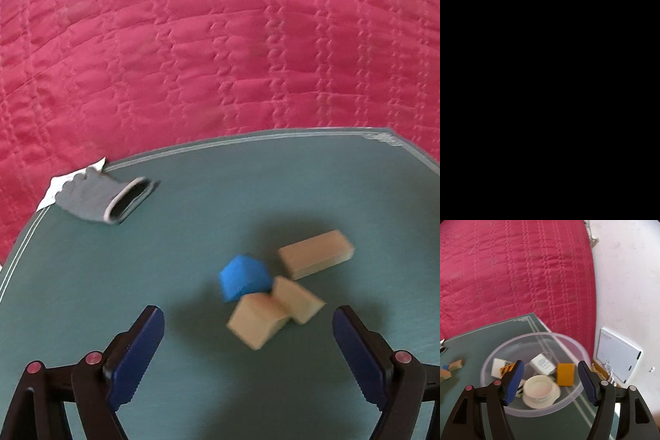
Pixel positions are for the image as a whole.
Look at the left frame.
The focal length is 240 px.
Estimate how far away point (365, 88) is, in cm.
41.3
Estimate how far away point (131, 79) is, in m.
0.33
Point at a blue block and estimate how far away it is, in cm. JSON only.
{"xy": [244, 276], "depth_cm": 17.5}
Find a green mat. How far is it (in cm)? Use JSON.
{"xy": [179, 263], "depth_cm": 21.2}
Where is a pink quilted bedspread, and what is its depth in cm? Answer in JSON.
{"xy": [209, 53], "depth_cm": 33.1}
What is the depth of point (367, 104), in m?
0.44
